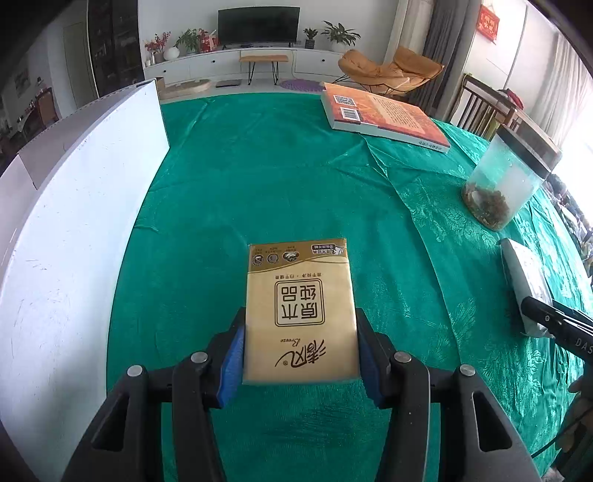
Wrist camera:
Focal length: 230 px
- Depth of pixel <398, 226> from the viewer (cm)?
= 19.1
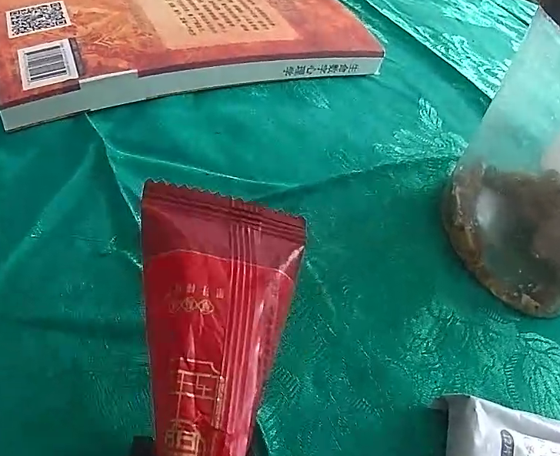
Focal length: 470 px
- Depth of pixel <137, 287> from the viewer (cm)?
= 14.7
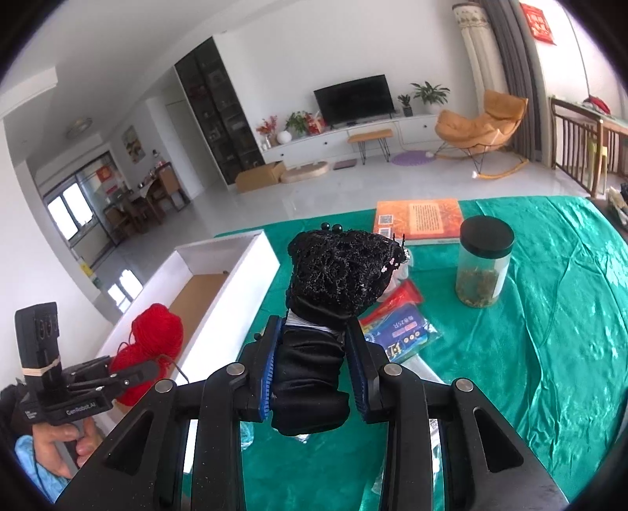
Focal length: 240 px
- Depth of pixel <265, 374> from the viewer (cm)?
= 7.4
